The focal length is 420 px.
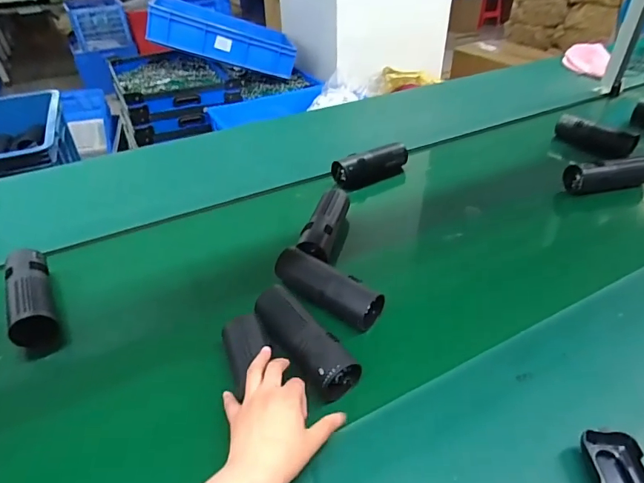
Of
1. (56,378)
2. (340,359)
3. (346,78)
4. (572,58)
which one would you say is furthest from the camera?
(346,78)

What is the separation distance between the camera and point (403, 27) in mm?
2076

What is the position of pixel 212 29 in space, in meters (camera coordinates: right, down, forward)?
(-0.492, -0.956, 1.910)

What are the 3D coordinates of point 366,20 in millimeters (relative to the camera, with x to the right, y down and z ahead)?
(211, -1041, 1995)

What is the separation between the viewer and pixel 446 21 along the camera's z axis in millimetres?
2113

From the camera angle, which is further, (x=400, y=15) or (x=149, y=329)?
(x=400, y=15)

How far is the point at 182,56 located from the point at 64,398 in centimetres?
210.4

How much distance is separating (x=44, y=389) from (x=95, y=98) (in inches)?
87.19

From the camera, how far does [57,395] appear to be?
20.96 inches

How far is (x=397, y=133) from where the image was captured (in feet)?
4.272

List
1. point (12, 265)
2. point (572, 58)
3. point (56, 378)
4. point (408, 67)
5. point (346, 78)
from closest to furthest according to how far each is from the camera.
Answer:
point (56, 378)
point (12, 265)
point (572, 58)
point (346, 78)
point (408, 67)

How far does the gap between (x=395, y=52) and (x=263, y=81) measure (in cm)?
67.8

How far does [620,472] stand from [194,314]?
0.556 m

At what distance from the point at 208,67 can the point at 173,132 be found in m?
0.535

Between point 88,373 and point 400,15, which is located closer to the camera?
point 88,373

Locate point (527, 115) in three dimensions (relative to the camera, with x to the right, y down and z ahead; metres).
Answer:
(0.539, -0.333, 1.116)

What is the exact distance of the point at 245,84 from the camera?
213.4 cm

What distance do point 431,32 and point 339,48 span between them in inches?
20.07

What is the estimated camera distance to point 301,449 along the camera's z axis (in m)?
0.395

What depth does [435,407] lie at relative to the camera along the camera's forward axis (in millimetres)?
473

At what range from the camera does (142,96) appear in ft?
5.432

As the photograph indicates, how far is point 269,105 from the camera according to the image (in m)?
1.921

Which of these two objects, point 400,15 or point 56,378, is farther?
point 400,15
